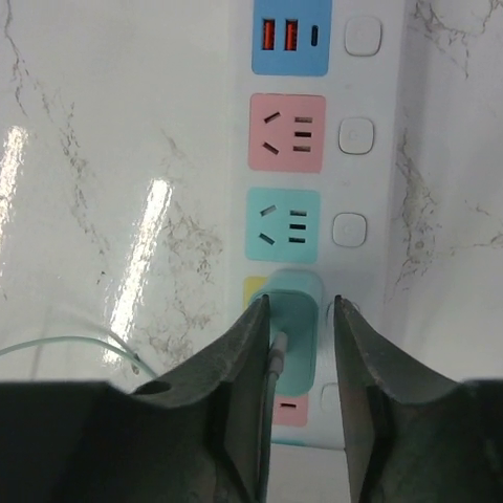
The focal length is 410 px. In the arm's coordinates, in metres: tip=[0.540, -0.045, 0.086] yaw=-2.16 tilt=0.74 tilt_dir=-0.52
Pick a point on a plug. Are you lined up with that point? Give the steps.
Plug: at (299, 356)
Going straight down, the gripper lands at: (303, 304)
Gap right in the picture ≈ -0.001 m
Gap up in the picture ≈ -0.020 m
Picture right, in the arm's axes = (cos(yaw), sin(yaw)) = (cos(-2.16), sin(-2.16)) = (-0.556, -0.831)
Picture up, in the arm's axes = (-sin(yaw), cos(yaw)) = (0.831, -0.556)
Move = gap right * picture right + gap up * picture up = -0.001 * (-0.556, -0.831) + (-0.020) * (0.831, -0.556) = (-0.016, 0.012) m
Goal = tip + move = (0.540, -0.045) + (-0.016, 0.012) = (0.524, -0.033) m
Length of the move = sqrt((-0.016)^2 + 0.012^2) = 0.02000 m
Lined up (within 0.02 m)? 0.02000 >= 0.02, so no
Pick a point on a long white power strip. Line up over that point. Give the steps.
Long white power strip: at (377, 94)
Going straight down, the gripper lands at: (303, 304)
Gap right in the picture ≈ 0.031 m
Gap up in the picture ≈ 0.085 m
Picture right, in the arm's axes = (cos(yaw), sin(yaw)) = (cos(-2.16), sin(-2.16)) = (-0.556, -0.831)
Picture up, in the arm's axes = (-sin(yaw), cos(yaw)) = (0.831, -0.556)
Move = gap right * picture right + gap up * picture up = 0.031 * (-0.556, -0.831) + 0.085 * (0.831, -0.556) = (0.053, -0.073) m
Goal = tip + move = (0.540, -0.045) + (0.053, -0.073) = (0.593, -0.118) m
Length of the move = sqrt(0.053^2 + (-0.073)^2) = 0.090 m
Lined up before the move (within 0.02 m)? 0.090 >= 0.02, so no
